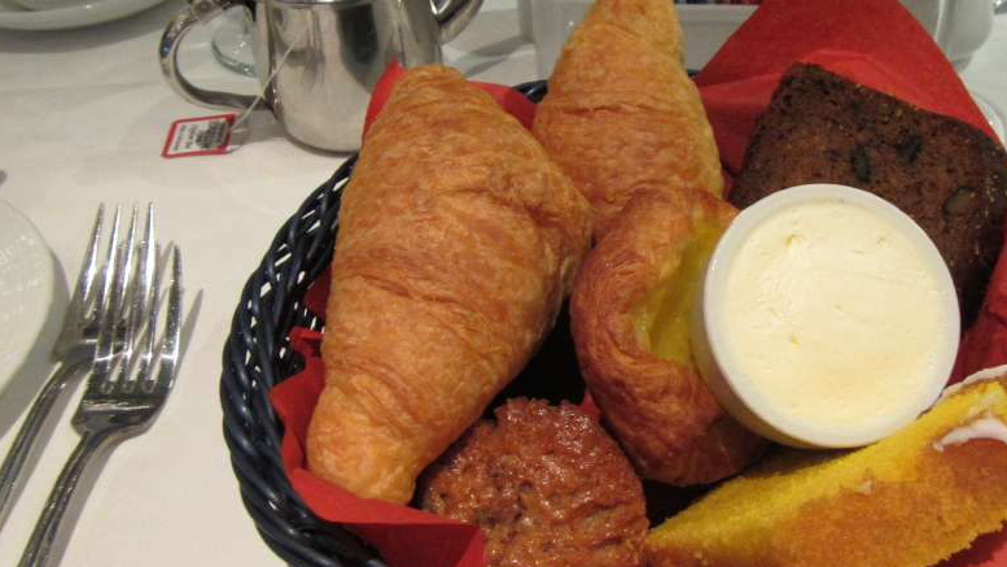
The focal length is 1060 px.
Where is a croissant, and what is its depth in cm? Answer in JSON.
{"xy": [438, 280], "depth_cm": 30.5}
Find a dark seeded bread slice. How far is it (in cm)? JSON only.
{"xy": [885, 166], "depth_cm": 35.0}
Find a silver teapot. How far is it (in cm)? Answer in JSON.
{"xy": [333, 16], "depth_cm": 40.8}
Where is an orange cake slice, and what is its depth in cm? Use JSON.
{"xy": [862, 511], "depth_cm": 25.3}
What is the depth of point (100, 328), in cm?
35.9
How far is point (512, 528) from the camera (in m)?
0.288
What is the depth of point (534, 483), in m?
0.294
